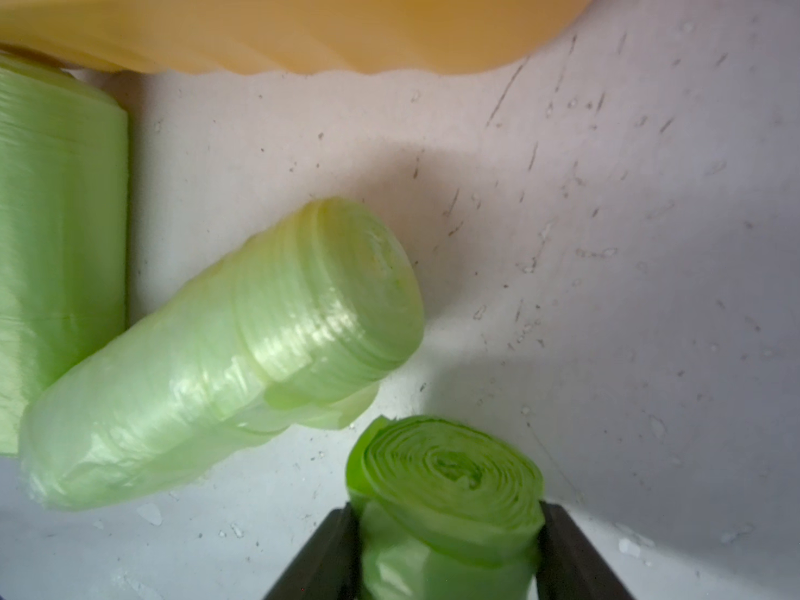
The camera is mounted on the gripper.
The forward distance from the fingertips along the approach axis to the pale green roll at pixel 270,347 is one centimetre.
For pointing at the pale green roll at pixel 270,347, the required shift in the wrist image is up.
The lateral move that lines the hand up with the pale green roll at pixel 270,347 is four centimetres left.
